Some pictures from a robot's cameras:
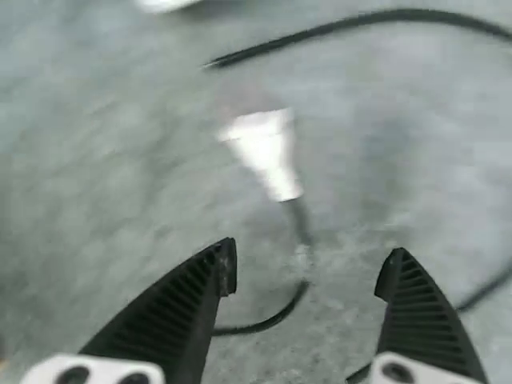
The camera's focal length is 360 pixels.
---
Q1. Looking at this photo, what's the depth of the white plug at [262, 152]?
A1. Roughly 15.9 cm from the viewpoint.

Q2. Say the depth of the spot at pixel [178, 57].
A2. Estimated at 13.9 cm.

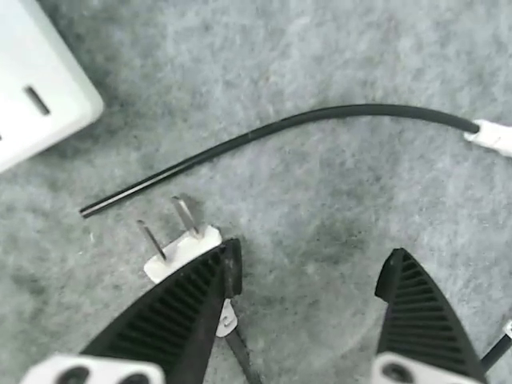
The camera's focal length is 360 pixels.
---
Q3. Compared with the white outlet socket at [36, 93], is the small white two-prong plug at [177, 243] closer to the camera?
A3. Nope

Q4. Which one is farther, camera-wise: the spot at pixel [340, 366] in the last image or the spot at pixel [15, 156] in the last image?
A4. The spot at pixel [340, 366] in the last image is more distant.

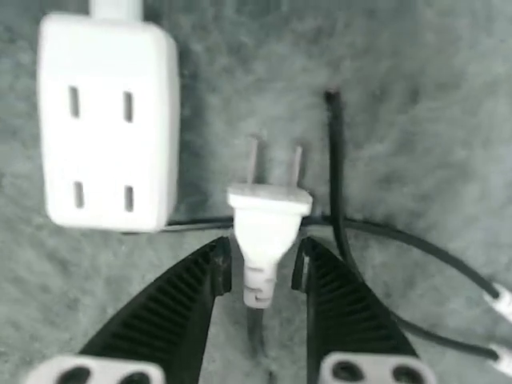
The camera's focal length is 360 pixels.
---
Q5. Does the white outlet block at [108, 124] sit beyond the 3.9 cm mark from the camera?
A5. Yep

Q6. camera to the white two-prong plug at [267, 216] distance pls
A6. About 10.7 cm.

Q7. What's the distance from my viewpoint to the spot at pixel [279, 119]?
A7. Close to 10.8 cm.

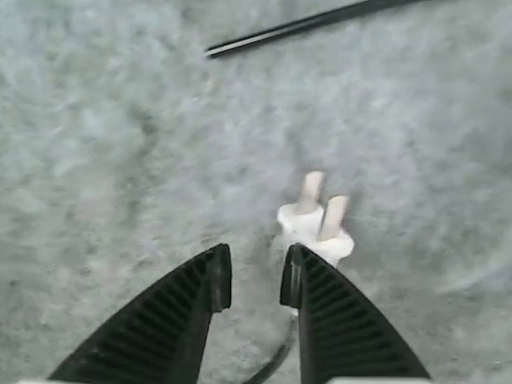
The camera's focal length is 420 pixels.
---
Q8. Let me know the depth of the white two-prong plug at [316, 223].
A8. It's 14.2 cm away.

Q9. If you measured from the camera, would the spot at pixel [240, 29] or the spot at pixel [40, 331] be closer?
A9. I'd say the spot at pixel [240, 29].

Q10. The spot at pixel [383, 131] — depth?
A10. Estimated at 12.5 cm.

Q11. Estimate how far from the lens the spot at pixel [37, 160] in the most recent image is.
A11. The depth is 13.8 cm.

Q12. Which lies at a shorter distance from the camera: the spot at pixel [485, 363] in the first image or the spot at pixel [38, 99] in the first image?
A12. The spot at pixel [38, 99] in the first image is nearer the lens.

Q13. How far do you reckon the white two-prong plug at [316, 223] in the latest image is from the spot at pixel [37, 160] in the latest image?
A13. That's roughly 9.4 cm.

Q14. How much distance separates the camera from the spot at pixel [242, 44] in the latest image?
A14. Its depth is about 11.5 cm.

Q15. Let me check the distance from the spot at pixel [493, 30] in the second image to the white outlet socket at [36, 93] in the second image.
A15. Roughly 14.2 cm.

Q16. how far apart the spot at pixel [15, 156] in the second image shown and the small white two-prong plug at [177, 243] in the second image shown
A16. I'd say 5.3 cm.

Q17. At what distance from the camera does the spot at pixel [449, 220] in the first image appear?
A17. The spot at pixel [449, 220] in the first image sits about 18.8 cm away.

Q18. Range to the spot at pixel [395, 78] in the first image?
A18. 15.5 cm.

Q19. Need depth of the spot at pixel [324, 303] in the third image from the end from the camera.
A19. The spot at pixel [324, 303] in the third image from the end sits about 14.3 cm away.

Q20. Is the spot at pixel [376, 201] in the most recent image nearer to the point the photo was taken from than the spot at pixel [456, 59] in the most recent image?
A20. Nope

